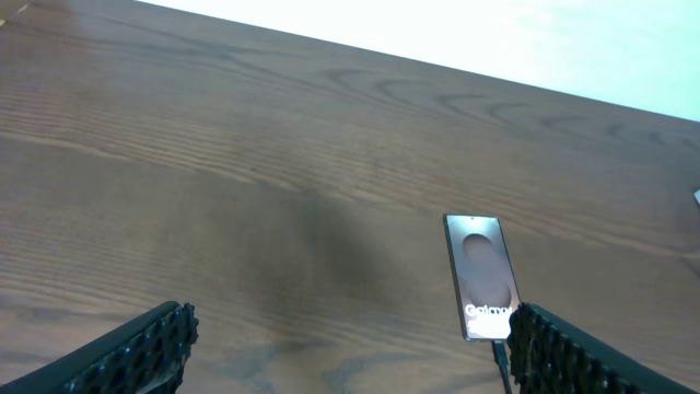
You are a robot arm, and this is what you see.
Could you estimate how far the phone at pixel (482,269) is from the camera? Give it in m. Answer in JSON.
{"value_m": 0.447}

